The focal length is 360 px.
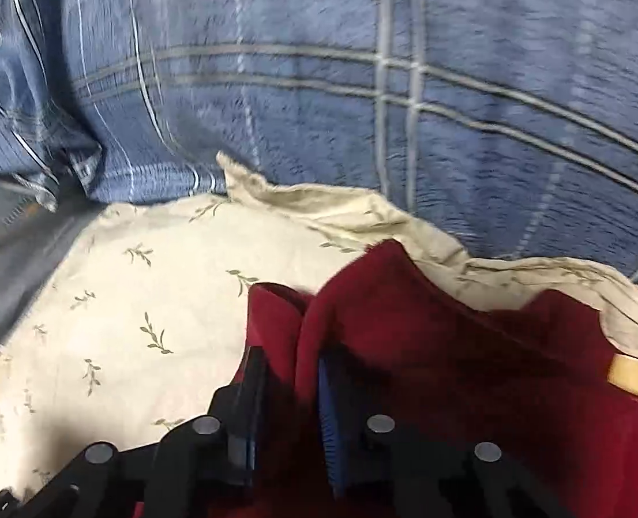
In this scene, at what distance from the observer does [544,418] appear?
0.364 feet

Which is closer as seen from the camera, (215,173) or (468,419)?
(468,419)

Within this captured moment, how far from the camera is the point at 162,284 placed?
7.14 inches

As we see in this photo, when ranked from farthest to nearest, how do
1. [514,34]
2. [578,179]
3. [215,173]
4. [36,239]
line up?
[36,239]
[215,173]
[578,179]
[514,34]

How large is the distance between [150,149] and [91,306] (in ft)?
0.450

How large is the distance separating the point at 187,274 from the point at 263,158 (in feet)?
0.264

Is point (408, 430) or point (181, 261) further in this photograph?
point (181, 261)

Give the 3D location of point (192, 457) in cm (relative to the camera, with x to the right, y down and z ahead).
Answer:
(-2.6, 4.2, 6.3)

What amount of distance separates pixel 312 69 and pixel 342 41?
0.071ft

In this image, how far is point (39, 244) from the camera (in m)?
0.250

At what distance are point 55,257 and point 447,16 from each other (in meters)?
0.327

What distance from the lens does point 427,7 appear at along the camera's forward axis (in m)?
0.121

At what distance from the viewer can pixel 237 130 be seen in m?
0.196

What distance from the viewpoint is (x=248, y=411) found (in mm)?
82

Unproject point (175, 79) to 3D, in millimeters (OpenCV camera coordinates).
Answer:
(-87, -113, 190)

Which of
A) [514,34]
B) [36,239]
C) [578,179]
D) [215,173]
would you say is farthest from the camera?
[36,239]

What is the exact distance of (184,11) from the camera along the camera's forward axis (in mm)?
161

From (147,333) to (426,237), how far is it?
0.508 feet

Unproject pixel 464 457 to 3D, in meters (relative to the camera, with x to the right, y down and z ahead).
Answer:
(0.034, 0.045, 0.067)

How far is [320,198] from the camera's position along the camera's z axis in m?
0.192

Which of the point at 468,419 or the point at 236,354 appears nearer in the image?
the point at 468,419

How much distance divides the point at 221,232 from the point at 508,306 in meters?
0.153

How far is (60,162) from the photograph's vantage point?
25.3 centimetres
